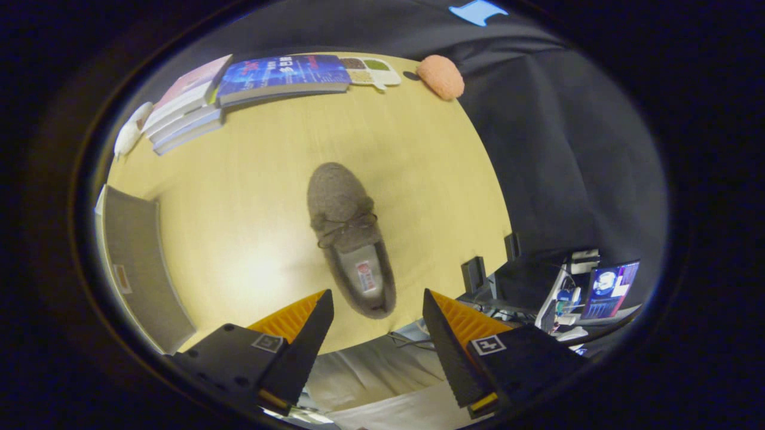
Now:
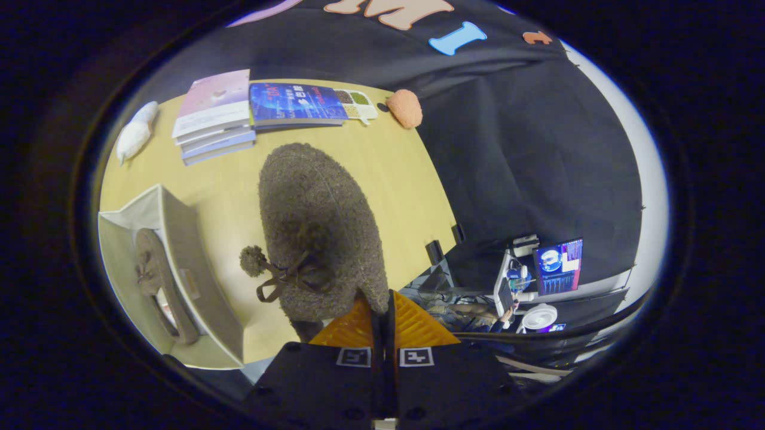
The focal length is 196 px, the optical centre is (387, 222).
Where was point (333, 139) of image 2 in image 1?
[331, 108]
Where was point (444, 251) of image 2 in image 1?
[489, 271]
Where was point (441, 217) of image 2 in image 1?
[492, 223]
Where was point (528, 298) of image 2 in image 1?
[569, 321]
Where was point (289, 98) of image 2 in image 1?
[269, 68]
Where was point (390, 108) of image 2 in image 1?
[421, 76]
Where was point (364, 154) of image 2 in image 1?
[375, 127]
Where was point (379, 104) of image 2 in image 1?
[406, 72]
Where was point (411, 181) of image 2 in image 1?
[450, 167]
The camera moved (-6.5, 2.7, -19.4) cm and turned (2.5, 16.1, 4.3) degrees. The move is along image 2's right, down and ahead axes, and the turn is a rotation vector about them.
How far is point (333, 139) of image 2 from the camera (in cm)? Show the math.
In image 1: (331, 108)
Lens distortion: too large to triangulate
Depth ≈ 46.1 cm
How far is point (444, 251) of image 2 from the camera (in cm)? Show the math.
In image 1: (489, 271)
Lens distortion: too large to triangulate
Depth ≈ 65.1 cm
